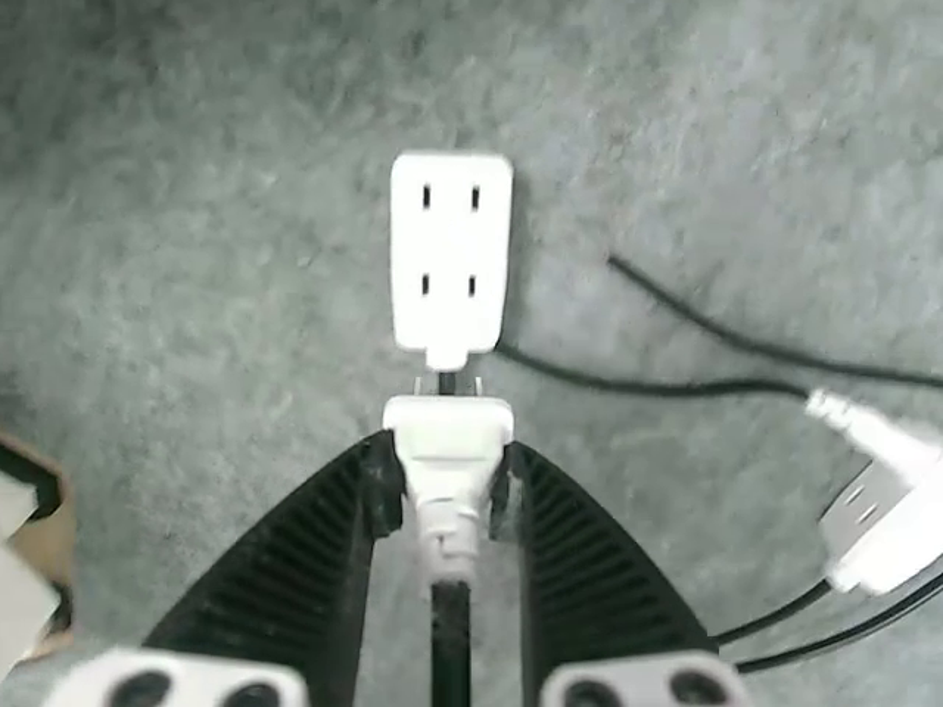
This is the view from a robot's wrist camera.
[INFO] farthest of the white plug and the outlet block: the outlet block
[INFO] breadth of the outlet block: 2.9 cm
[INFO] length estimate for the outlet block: 5.6 cm
